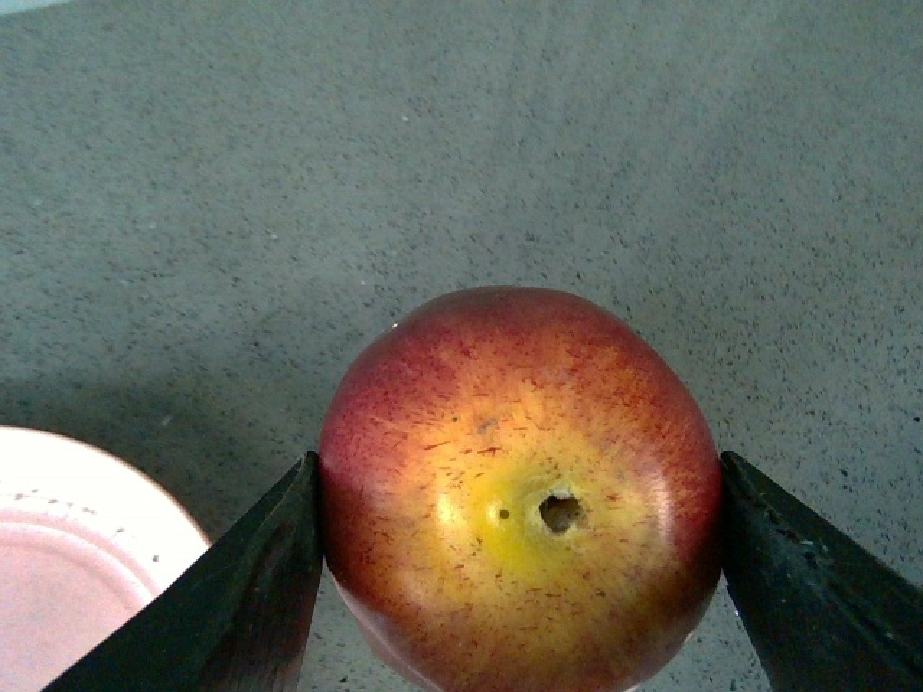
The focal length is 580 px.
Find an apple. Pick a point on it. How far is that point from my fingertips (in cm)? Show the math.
Where the fingertips would meet: pixel (511, 475), depth ≈ 10.2 cm
Apple: pixel (521, 467), depth ≈ 8.4 cm
Ahead = object depth − fingertip depth = 8.4 − 10.2 = -1.8 cm
Right of the fingertips ≈ 0.0 cm
Down from the fingertips ≈ -0.5 cm
Total distance = √(ahead² + right² + down²) = √((-1.8)² + 0.0² + (-0.5)²) = 1.9 cm
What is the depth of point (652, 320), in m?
0.280
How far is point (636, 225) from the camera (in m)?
0.305
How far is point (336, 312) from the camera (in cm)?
26.4
